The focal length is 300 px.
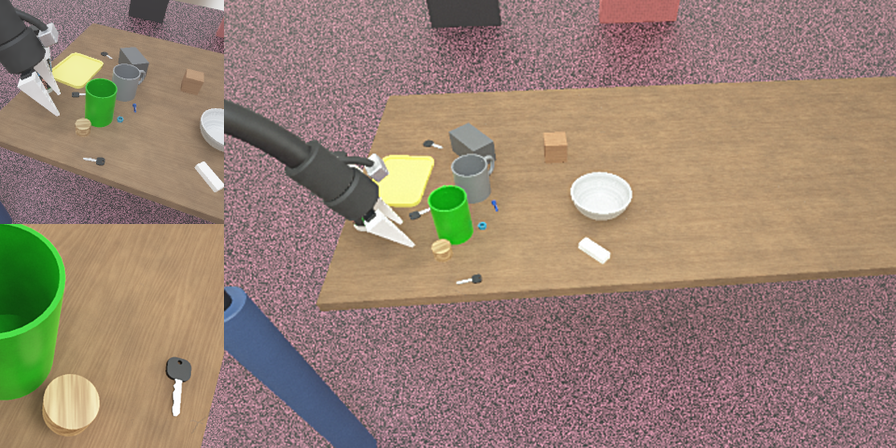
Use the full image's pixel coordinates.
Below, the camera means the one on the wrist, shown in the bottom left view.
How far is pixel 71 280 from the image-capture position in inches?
11.36

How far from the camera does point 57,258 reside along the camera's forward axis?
165mm

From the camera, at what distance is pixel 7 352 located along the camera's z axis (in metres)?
0.150

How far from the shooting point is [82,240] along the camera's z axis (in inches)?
12.42

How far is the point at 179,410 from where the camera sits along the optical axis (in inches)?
9.94

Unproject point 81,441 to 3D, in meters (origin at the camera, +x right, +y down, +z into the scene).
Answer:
(-0.023, 0.079, 0.222)

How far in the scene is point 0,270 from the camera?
0.661 ft

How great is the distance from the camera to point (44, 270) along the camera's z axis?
0.613 ft

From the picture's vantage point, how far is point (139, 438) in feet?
0.768

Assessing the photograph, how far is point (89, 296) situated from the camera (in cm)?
28.5
